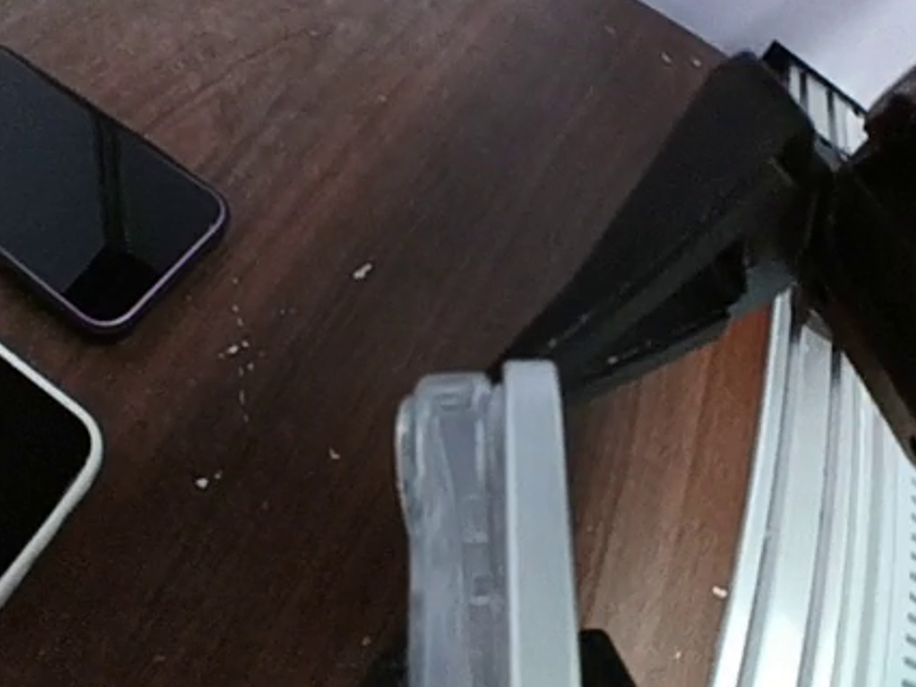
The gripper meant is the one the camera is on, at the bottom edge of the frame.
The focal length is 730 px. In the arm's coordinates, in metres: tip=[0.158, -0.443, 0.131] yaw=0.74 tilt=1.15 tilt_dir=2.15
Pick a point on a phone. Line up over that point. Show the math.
Phone: at (46, 181)
Going straight down, the gripper lands at: (496, 665)
Offset right in the picture ~ -0.140 m
Offset up in the picture ~ 0.156 m
Picture right, in the arm's axes = (cos(yaw), sin(yaw)) = (cos(0.74), sin(0.74)) = (0.738, 0.674)
Picture up, in the arm's axes = (-sin(yaw), cos(yaw)) = (-0.674, 0.738)
Move = offset right * picture right + offset up * picture up = -0.140 * (0.738, 0.674) + 0.156 * (-0.674, 0.738) = (-0.208, 0.021) m
New position = tip + move = (0.158, -0.443) + (-0.208, 0.021) = (-0.050, -0.422) m
Distance to move = sqrt((-0.208)**2 + 0.021**2) = 0.209 m
Lined up before the move (within 0.02 m)? 0.209 >= 0.02, so no
